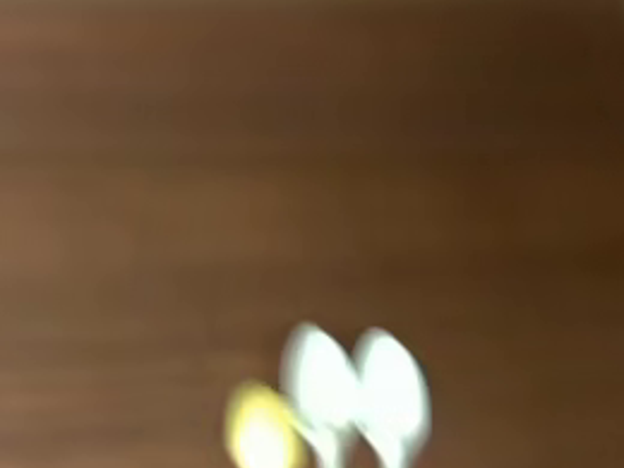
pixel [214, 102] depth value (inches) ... 19.3
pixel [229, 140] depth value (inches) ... 18.8
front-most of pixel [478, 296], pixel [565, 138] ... pixel [478, 296]
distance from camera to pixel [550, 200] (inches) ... 20.4
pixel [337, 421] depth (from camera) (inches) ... 15.5
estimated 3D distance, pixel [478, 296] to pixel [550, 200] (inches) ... 3.8
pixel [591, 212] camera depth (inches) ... 20.5
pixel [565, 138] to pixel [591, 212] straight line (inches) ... 2.3
